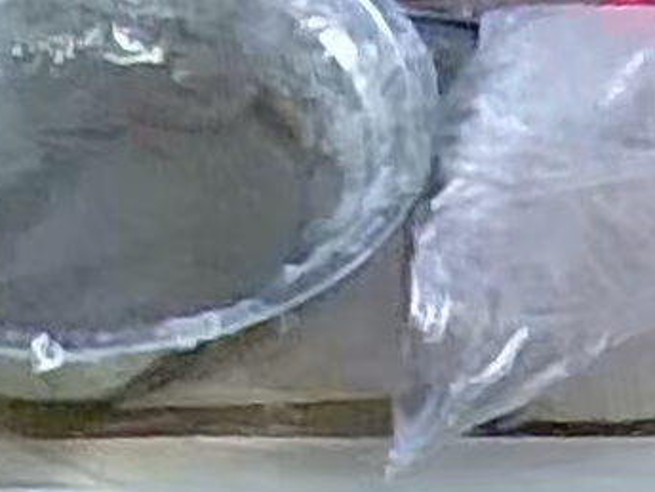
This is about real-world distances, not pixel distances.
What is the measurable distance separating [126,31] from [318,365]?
0.550ft

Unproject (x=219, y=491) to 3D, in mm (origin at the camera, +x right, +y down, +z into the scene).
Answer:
(-33, 74, 466)

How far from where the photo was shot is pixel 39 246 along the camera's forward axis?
55.2 cm

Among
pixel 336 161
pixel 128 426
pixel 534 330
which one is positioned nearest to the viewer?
pixel 534 330

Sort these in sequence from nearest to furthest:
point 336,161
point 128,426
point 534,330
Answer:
point 534,330
point 128,426
point 336,161

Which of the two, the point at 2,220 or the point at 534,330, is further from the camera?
the point at 2,220

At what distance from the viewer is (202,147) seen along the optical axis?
0.567m

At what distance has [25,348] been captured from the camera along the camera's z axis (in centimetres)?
41.5

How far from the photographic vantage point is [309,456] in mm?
472

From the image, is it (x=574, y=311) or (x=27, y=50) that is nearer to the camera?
(x=574, y=311)

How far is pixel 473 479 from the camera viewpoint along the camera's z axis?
44.8 cm

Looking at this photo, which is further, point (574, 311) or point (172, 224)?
point (172, 224)

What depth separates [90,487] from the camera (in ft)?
1.559

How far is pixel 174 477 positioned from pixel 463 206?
0.400ft

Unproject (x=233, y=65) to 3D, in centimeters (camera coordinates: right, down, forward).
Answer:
(-3.6, -6.9, 57.7)

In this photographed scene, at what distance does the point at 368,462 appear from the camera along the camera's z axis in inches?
18.27

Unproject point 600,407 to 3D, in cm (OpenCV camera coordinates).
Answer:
(8.1, 4.8, 44.7)

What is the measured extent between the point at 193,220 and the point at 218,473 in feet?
0.372

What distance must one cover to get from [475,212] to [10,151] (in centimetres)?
20.0

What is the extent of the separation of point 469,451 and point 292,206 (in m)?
0.131

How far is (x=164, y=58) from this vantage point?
1.920 feet

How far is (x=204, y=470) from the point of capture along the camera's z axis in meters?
0.473

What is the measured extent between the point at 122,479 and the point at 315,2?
18.9 centimetres
